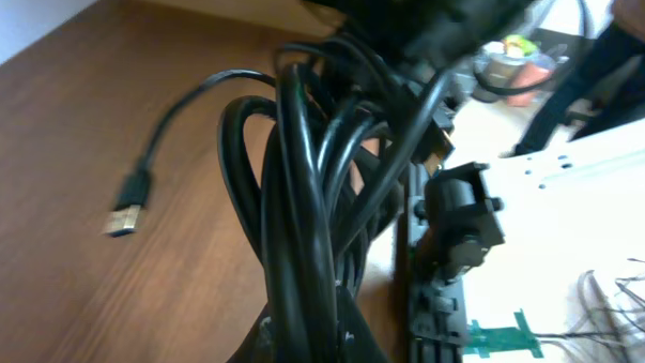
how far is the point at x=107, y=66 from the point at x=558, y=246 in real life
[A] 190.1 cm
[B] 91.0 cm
[A] 190.1 cm
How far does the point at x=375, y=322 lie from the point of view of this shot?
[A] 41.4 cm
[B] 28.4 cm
[A] 41.4 cm
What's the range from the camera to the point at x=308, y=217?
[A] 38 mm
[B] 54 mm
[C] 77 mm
[C] 77 mm
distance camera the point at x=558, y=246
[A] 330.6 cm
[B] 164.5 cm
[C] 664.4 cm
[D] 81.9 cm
[B] 164.5 cm
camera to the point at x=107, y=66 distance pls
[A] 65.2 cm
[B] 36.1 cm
[A] 65.2 cm
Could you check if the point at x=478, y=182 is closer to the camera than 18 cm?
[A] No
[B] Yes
[A] No
